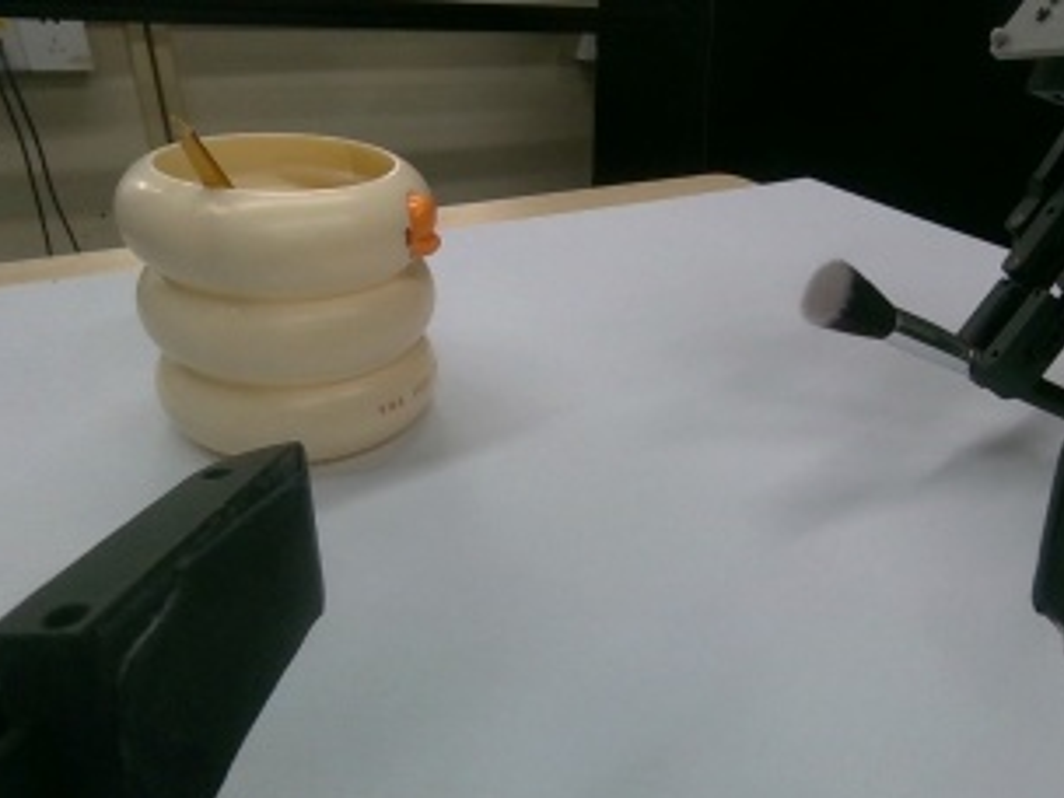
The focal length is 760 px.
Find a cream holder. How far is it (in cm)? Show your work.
Position in the image: (285, 281)
Opposite edges: (138, 297), (432, 297)
Apparent span = 432 - 138 = 294 px
Physical span: about 9.7 cm
Depth = focal length * physical span / apparent span = 760 * 9.7 / 294 = 25.1 cm
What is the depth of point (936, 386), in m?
0.379
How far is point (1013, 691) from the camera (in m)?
0.221
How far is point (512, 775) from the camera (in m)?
0.184
